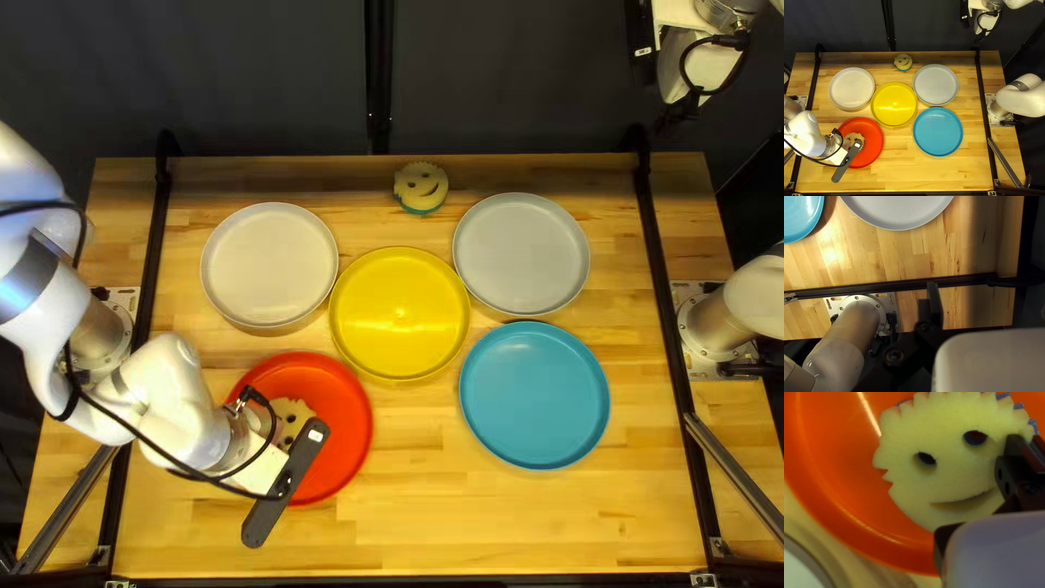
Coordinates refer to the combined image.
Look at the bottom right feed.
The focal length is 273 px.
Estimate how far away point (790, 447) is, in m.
0.223
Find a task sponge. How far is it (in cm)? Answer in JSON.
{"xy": [945, 470], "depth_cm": 16.7}
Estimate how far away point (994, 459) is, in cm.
15.7
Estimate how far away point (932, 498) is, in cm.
17.8
